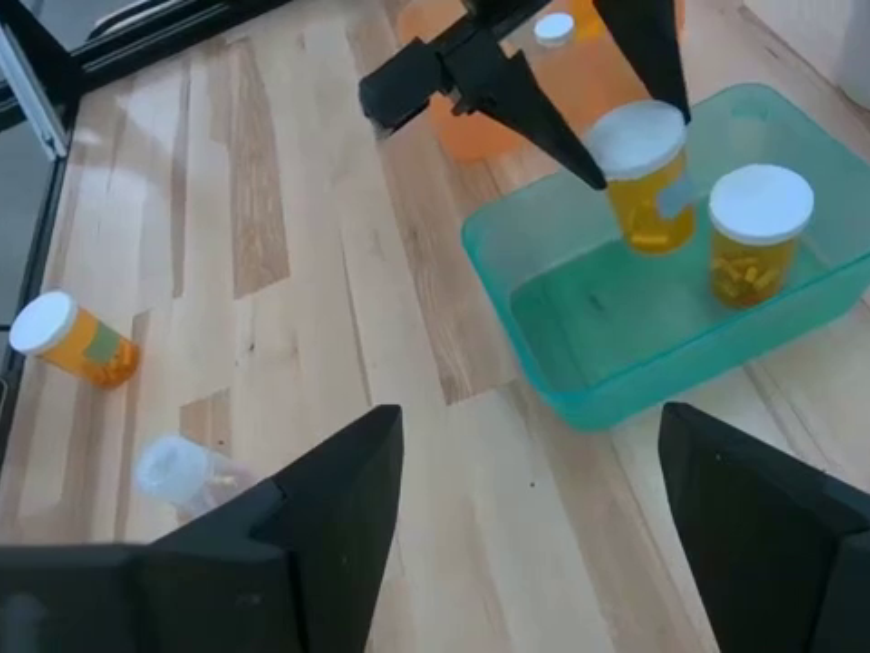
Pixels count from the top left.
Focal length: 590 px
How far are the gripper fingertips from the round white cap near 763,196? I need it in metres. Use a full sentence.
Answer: Distance from the claw tips to the round white cap near 763,196 is estimated at 0.227 metres.
